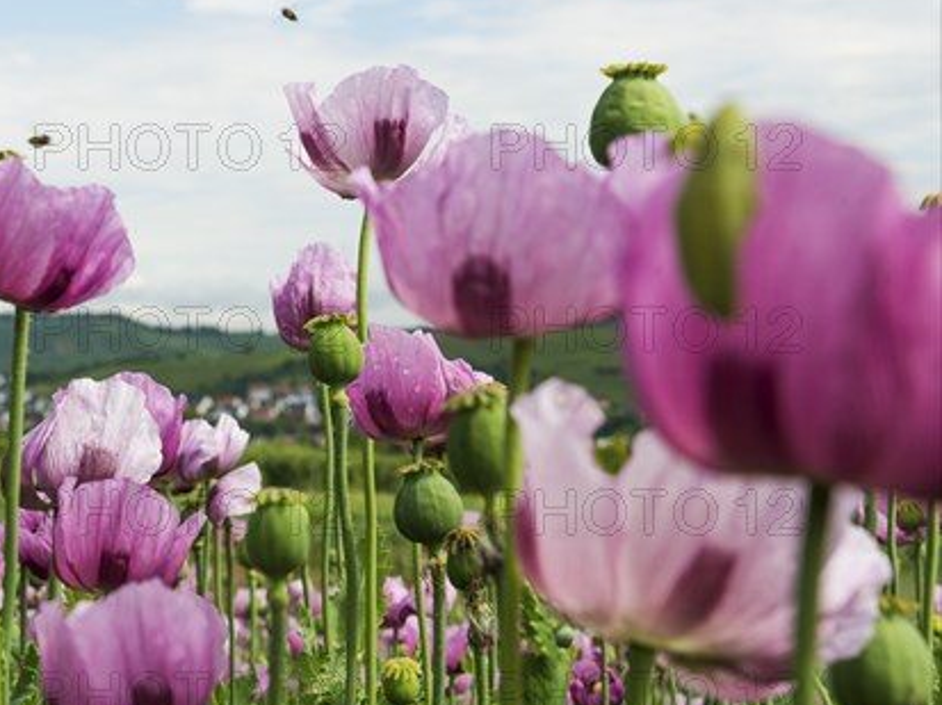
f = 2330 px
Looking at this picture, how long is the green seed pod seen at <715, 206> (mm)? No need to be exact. Approximately 43 millimetres
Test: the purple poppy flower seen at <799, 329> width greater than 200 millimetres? No
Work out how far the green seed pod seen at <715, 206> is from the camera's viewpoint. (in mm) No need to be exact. Approximately 487 millimetres
